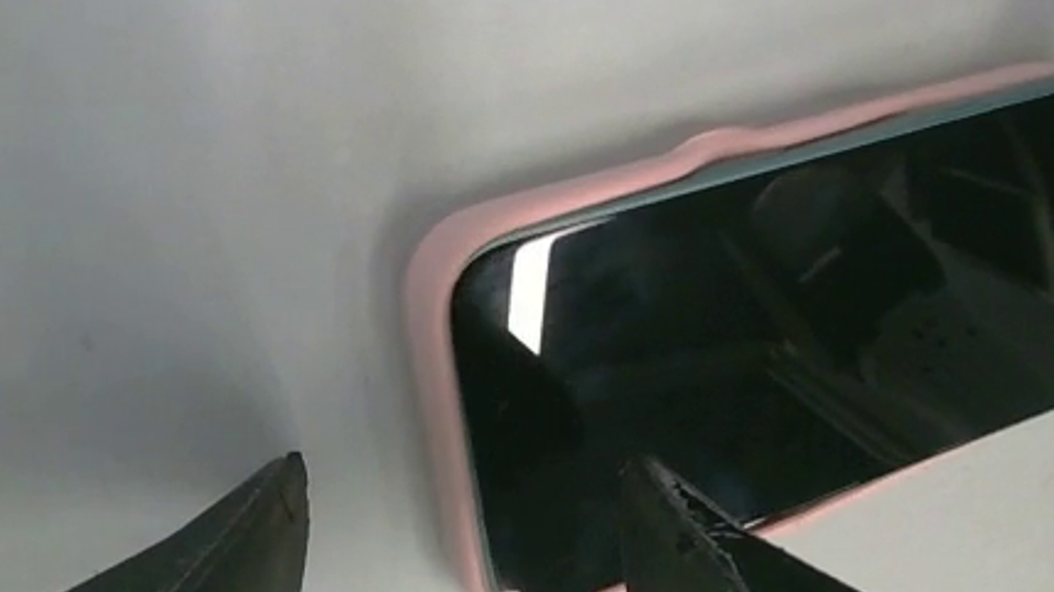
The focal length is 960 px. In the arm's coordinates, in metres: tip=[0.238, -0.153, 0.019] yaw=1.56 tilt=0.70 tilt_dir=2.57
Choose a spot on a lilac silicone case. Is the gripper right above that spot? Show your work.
Lilac silicone case: pixel (468, 232)
Going straight down, the gripper lands at: (449, 457)
Error right in the picture ~ 0.005 m
Error up in the picture ~ 0.035 m
Picture right, in the arm's axes = (cos(yaw), sin(yaw)) = (cos(1.56), sin(1.56)) = (0.011, 1.000)
Picture up, in the arm's axes = (-sin(yaw), cos(yaw)) = (-1.000, 0.011)
Move = error right * picture right + error up * picture up = 0.005 * (0.011, 1.000) + 0.035 * (-1.000, 0.011) = (-0.035, 0.005) m
Target = tip + move = (0.238, -0.153) + (-0.035, 0.005) = (0.203, -0.148) m
Distance to move = sqrt((-0.035)**2 + 0.005**2) = 0.035 m
Lined up (within 0.02 m)? 0.035 >= 0.02, so no
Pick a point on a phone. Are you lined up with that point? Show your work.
Phone: pixel (789, 310)
Going straight down, the gripper lands at: (449, 457)
Error right in the picture ~ 0.065 m
Error up in the picture ~ 0.017 m
Picture right, in the arm's axes = (cos(yaw), sin(yaw)) = (cos(1.56), sin(1.56)) = (0.011, 1.000)
Picture up, in the arm's axes = (-sin(yaw), cos(yaw)) = (-1.000, 0.011)
Move = error right * picture right + error up * picture up = 0.065 * (0.011, 1.000) + 0.017 * (-1.000, 0.011) = (-0.016, 0.065) m
Target = tip + move = (0.238, -0.153) + (-0.016, 0.065) = (0.222, -0.088) m
Distance to move = sqrt((-0.016)**2 + 0.065**2) = 0.067 m
Lined up (within 0.02 m)? 0.067 >= 0.02, so no
